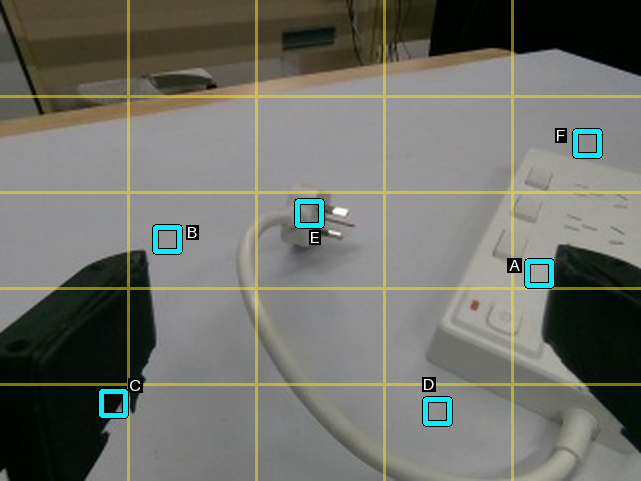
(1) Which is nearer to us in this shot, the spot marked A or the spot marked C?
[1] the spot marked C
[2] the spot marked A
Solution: [1] the spot marked C
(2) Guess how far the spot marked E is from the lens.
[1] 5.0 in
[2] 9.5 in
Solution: [2] 9.5 in
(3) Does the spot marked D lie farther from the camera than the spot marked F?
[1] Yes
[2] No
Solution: [2] No
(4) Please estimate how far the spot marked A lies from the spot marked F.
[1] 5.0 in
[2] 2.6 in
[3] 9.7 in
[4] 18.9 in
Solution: [3] 9.7 in
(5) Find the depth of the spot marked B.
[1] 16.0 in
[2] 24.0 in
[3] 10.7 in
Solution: [3] 10.7 in
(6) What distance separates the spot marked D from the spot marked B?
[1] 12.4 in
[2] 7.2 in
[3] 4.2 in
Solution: [2] 7.2 in
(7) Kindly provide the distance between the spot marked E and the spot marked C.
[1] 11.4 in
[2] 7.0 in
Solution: [2] 7.0 in
